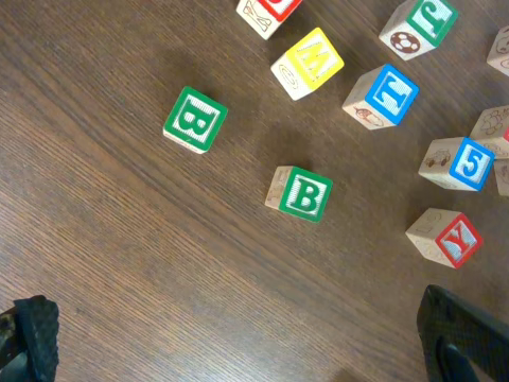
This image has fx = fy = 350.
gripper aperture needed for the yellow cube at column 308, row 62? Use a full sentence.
The yellow cube at column 308, row 62 measures 4.1 cm across.
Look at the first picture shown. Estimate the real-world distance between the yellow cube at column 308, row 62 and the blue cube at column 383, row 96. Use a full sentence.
The distance separating the yellow cube at column 308, row 62 and the blue cube at column 383, row 96 is roughly 5.5 cm.
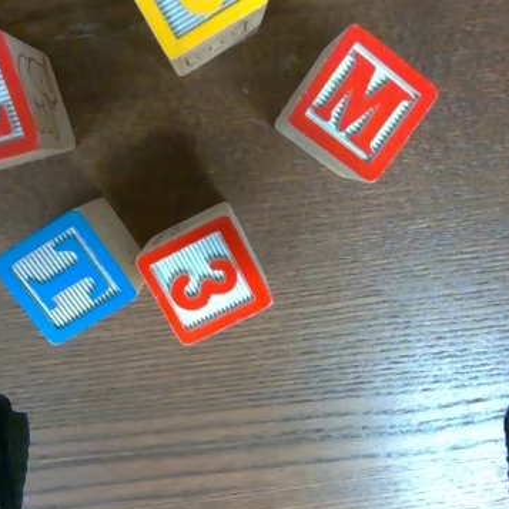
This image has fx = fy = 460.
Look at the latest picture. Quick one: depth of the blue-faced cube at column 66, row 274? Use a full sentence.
The distance from the camera to the blue-faced cube at column 66, row 274 is 12.9 cm.
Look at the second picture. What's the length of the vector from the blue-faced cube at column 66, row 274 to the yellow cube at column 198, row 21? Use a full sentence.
A string stretched from the blue-faced cube at column 66, row 274 to the yellow cube at column 198, row 21 would measure 7.6 cm.
